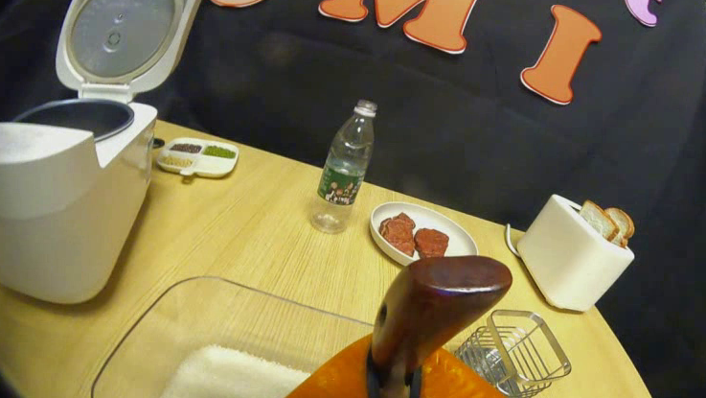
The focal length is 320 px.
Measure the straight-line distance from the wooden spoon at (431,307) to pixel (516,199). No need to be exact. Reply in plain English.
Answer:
~81 centimetres
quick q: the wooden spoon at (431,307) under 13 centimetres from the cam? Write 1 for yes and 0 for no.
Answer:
1
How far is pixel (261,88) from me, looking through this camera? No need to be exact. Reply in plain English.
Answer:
About 72 centimetres.
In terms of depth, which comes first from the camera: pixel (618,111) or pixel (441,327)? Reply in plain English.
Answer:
Pixel (441,327) is in front.
